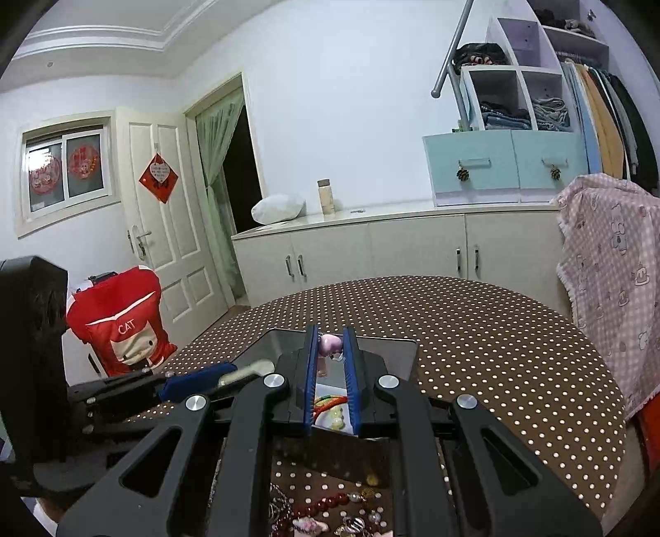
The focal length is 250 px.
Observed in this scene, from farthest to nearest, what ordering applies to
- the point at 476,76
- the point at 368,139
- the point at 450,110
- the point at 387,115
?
the point at 368,139, the point at 387,115, the point at 450,110, the point at 476,76

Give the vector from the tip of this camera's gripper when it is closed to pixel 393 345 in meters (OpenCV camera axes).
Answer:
(0.049, 0.023, 0.060)

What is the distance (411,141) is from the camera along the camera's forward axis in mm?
1175

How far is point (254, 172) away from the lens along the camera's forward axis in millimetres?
2176

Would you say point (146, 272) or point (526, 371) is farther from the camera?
point (146, 272)

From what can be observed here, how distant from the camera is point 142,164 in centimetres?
140.6

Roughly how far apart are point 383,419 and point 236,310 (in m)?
2.395

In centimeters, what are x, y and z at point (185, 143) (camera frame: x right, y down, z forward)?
(-130.5, -114.6, 184.2)

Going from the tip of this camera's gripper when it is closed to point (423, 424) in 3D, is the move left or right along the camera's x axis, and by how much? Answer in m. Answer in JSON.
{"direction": "right", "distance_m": 0.025}

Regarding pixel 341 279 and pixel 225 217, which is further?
pixel 225 217

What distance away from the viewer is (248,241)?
127.4 centimetres

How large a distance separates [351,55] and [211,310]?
226.5cm

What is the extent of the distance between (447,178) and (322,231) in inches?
22.19

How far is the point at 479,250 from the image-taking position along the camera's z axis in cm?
82.3

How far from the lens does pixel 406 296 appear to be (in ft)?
1.321

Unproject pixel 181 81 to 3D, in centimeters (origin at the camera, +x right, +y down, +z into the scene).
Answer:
(-147.4, -186.6, 168.8)

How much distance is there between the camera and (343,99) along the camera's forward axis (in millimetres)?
1242

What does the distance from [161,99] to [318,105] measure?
1.556 meters

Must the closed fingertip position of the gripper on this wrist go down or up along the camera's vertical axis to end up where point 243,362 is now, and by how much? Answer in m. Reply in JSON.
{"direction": "down", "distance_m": 0.045}

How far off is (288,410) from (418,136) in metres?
1.396

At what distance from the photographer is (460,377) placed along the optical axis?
20.7cm

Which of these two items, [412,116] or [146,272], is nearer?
[146,272]

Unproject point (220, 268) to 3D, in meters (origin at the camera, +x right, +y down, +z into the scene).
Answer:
(-1.044, -0.008, 2.300)

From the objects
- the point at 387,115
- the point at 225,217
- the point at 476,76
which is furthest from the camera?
the point at 225,217

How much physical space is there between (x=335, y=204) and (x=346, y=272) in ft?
1.877

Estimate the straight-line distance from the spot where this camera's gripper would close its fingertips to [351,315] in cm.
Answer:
25.7

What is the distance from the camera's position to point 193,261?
6.456 ft
